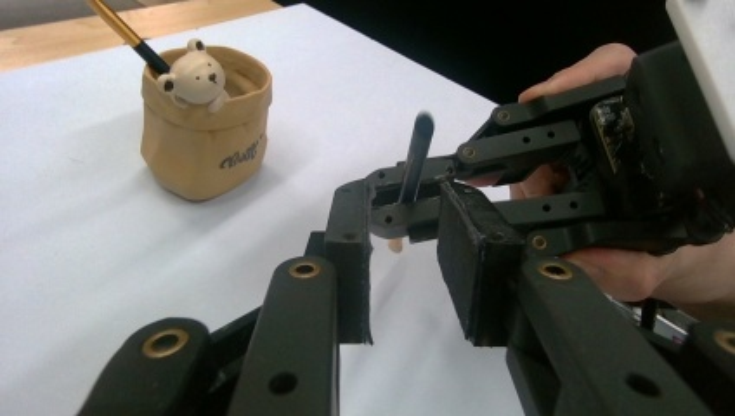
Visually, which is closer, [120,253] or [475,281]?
[475,281]

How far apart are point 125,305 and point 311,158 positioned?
0.177m

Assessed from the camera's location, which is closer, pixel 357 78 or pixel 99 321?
pixel 99 321

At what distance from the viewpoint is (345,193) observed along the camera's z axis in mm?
101

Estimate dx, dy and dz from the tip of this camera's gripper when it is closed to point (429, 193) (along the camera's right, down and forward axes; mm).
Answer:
(16, -8, 47)

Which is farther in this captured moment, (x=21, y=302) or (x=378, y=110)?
(x=378, y=110)

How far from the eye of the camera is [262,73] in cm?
25.8

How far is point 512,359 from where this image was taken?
0.075 meters

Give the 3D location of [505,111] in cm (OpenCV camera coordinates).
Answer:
(5.7, -4.0, 15.4)

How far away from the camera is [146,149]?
0.246m

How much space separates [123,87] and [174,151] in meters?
0.147

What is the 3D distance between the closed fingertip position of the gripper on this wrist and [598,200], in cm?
8.2

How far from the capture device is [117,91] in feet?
1.042

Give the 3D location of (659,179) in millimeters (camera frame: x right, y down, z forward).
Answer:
(96, -9, 123)

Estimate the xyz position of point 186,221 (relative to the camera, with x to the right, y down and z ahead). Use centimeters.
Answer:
(-12.0, 0.9, 24.8)

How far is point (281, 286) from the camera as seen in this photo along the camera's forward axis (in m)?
0.068

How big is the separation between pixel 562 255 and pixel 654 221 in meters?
0.032

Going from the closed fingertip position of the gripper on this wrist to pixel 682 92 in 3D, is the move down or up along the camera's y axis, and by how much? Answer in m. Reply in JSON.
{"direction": "up", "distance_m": 0.036}

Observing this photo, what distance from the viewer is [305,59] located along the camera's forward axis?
44.3 centimetres

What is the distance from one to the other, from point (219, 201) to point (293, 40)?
0.947 feet

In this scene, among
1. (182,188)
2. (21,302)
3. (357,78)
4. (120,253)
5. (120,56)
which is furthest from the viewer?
(357,78)

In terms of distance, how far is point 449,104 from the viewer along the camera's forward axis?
46.0cm

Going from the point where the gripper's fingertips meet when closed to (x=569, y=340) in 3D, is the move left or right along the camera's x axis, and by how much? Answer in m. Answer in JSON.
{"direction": "right", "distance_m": 0.020}

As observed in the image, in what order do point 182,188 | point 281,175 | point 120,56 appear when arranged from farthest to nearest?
1. point 120,56
2. point 281,175
3. point 182,188

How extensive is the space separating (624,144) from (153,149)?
10.00 inches

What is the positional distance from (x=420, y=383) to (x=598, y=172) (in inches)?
5.83

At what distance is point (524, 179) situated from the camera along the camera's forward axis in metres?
0.180
